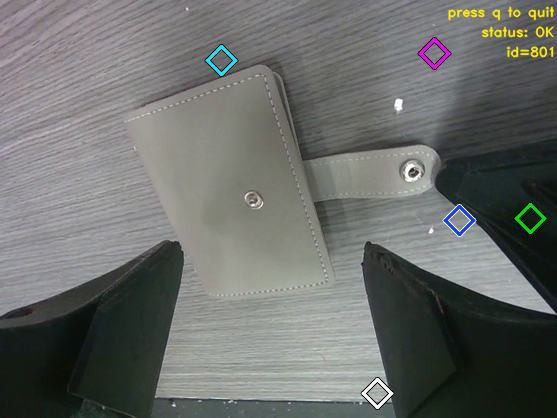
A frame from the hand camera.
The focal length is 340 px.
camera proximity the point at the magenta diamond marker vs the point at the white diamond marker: point at the magenta diamond marker
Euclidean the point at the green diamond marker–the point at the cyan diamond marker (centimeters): 13
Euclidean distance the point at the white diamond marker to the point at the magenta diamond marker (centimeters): 20
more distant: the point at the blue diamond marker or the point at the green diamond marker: point at the blue diamond marker
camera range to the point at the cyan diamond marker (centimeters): 15
